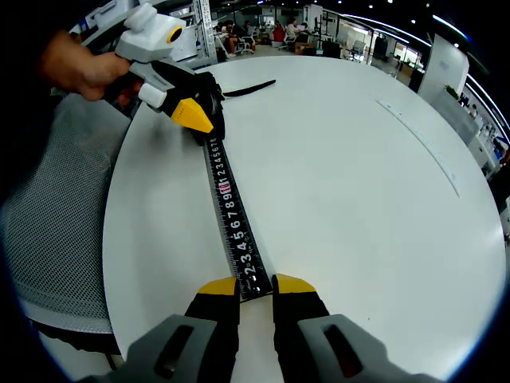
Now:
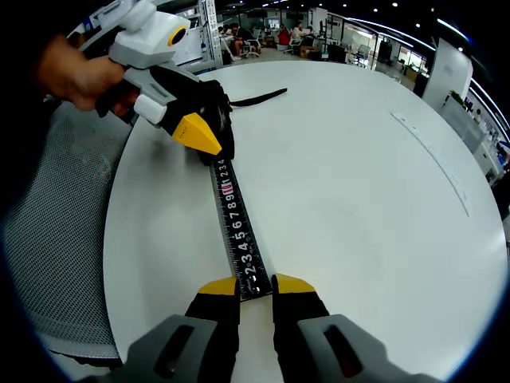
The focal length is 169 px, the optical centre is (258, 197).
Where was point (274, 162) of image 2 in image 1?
[263, 141]
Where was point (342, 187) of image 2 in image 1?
[326, 162]
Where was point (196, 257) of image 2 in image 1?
[190, 224]
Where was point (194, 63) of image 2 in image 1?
[189, 60]
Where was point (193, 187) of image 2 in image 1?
[189, 165]
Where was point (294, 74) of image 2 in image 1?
[285, 68]
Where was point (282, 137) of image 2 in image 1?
[271, 121]
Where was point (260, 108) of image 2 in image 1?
[251, 97]
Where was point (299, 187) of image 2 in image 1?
[285, 162]
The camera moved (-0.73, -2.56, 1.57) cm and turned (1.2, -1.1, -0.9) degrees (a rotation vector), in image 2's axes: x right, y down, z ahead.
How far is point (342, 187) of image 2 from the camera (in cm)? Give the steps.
Match in image 1: (326, 162)
Lens distortion: too large to triangulate
Depth ≈ 16.8 cm
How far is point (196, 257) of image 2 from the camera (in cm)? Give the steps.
Match in image 1: (190, 224)
Lens distortion: too large to triangulate
Depth ≈ 13.8 cm
